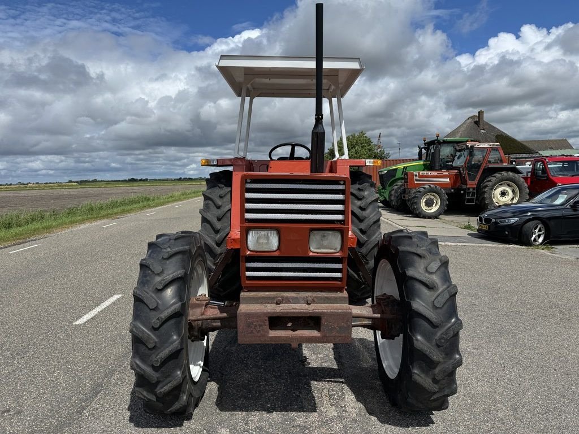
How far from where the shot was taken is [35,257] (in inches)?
331

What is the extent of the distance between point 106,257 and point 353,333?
5638 mm

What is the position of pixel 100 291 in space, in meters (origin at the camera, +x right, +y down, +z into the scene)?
(-2.55, 1.01, 5.76)

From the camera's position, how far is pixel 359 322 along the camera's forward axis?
9.09ft

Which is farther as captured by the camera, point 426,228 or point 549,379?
point 426,228

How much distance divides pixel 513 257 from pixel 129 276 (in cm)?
684

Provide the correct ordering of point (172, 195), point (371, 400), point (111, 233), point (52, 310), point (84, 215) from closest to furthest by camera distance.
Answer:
point (371, 400) → point (52, 310) → point (111, 233) → point (84, 215) → point (172, 195)

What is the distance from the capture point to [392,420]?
105 inches

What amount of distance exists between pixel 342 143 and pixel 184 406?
3.42 m

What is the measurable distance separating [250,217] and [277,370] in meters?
1.45

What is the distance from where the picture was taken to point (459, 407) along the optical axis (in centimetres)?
283

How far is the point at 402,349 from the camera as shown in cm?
258

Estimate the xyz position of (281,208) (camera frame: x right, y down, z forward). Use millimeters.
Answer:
(-50, -53, 2570)

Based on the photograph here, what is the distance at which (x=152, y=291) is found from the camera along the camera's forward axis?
2469mm

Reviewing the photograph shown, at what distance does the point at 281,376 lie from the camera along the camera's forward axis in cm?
327

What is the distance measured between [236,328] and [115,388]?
1.16 m

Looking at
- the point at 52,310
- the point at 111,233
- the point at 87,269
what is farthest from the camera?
the point at 111,233

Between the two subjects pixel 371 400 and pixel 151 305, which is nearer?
pixel 151 305

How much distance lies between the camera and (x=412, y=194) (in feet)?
49.0

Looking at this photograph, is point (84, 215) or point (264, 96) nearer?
point (264, 96)

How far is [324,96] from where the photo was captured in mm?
5301

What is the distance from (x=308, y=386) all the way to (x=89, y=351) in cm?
203

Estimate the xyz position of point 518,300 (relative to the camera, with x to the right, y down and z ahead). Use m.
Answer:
(2.82, 1.03, 5.24)
